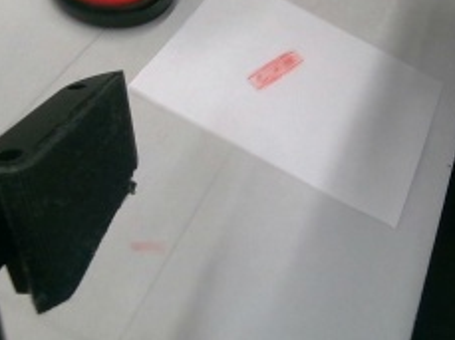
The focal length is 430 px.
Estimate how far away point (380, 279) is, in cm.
19.6
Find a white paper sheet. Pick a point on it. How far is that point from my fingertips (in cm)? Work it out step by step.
Where the fingertips would meet: at (301, 118), depth ~ 10.8 cm
White paper sheet: at (332, 122), depth ~ 23.2 cm
Ahead = object depth - fingertip depth = 23.2 - 10.8 = 12.4 cm
Right of the fingertips ~ 2.2 cm
Down from the fingertips ~ -0.4 cm
Straight-line distance = sqrt(ahead**2 + right**2 + down**2) = sqrt(12.4**2 + 2.2**2 + (-0.4)**2) = 12.6 cm
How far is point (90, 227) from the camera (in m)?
0.080
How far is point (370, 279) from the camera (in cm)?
19.5
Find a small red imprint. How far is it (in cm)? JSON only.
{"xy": [281, 66], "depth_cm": 24.2}
